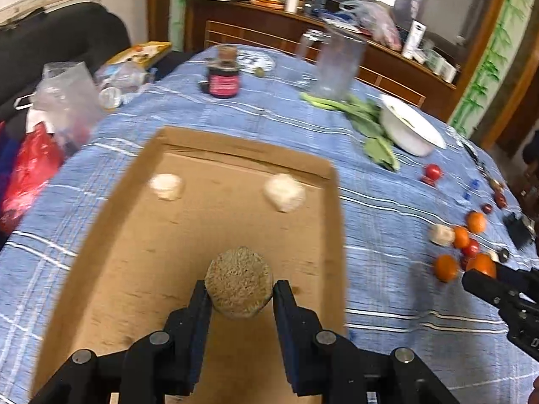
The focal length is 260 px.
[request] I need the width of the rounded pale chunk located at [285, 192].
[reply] 1.6in
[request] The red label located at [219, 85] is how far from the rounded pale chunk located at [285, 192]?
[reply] 9.6in
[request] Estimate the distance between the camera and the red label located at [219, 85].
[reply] 15.0in
